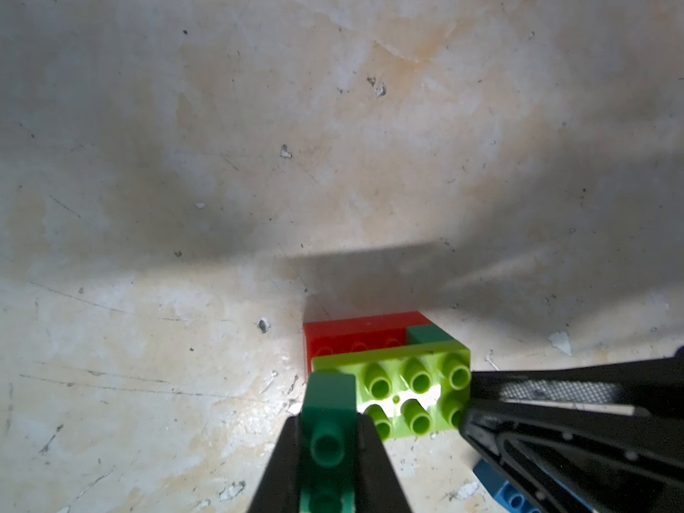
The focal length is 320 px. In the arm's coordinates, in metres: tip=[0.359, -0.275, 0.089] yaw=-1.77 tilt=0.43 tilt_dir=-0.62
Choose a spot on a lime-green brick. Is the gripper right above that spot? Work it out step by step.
Lime-green brick: at (397, 398)
Spot straight below the gripper: (307, 341)
Offset right in the picture ≈ 0.029 m
Offset up in the picture ≈ -0.005 m
Picture right, in the arm's axes = (cos(yaw), sin(yaw)) = (cos(-1.77), sin(-1.77)) = (-0.198, -0.980)
Picture up, in the arm's axes = (-sin(yaw), cos(yaw)) = (0.980, -0.198)
Move = offset right × picture right + offset up × picture up = 0.029 × (-0.198, -0.980) + (-0.005) × (0.980, -0.198) = (-0.011, -0.027) m
Target = tip + move = (0.359, -0.275) + (-0.011, -0.027) = (0.348, -0.302) m
Length of the move = √((-0.011)² + (-0.027)²) = 0.029 m
Lined up (within 0.02 m)? 0.029 ≥ 0.02, so no
